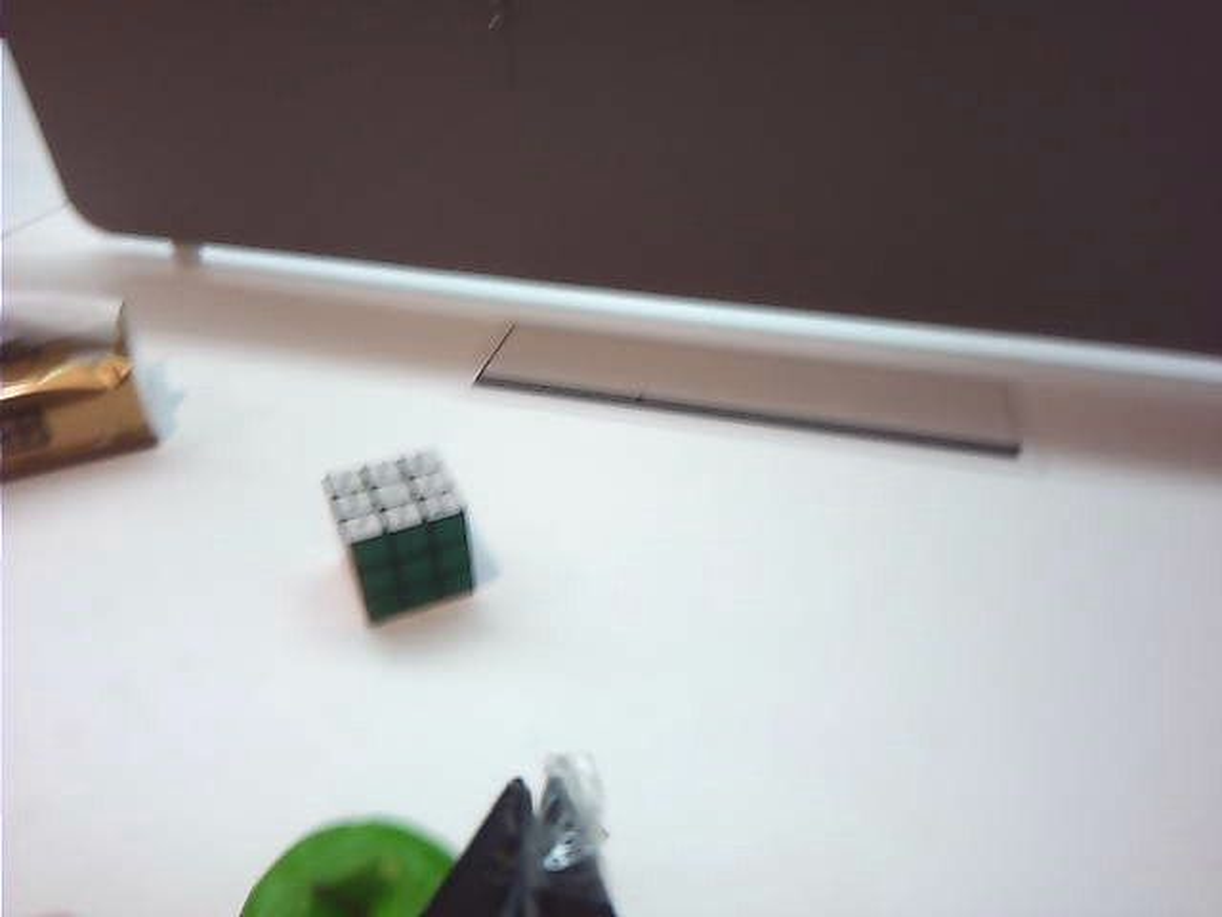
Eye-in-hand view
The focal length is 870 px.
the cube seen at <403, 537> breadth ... 0.058 meters.
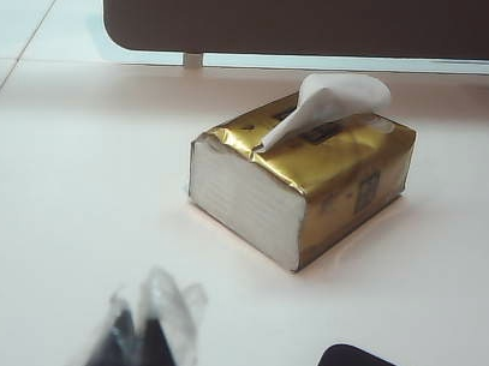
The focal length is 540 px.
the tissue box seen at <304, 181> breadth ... 0.136 meters.
